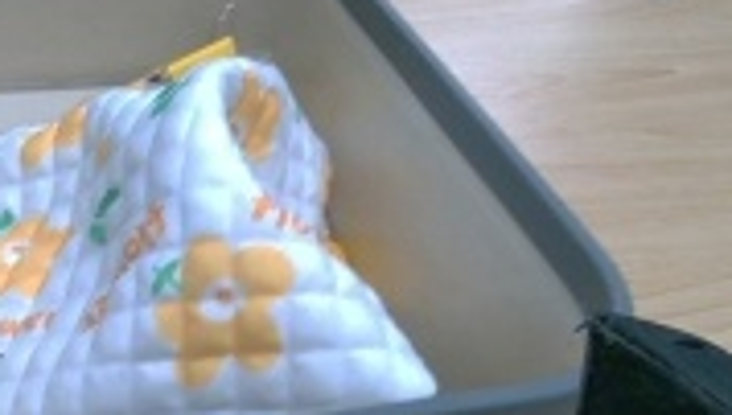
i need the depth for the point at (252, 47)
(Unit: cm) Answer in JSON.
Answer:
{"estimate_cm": 37.4}
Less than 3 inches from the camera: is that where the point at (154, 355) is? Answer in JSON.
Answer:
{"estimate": false}
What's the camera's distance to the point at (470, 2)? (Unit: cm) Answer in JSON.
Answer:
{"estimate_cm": 53.7}
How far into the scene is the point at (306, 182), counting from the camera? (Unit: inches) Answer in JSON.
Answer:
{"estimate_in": 10.5}
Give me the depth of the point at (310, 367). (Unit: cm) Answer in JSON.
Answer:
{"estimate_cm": 17.3}
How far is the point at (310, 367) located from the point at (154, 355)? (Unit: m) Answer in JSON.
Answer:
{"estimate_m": 0.032}
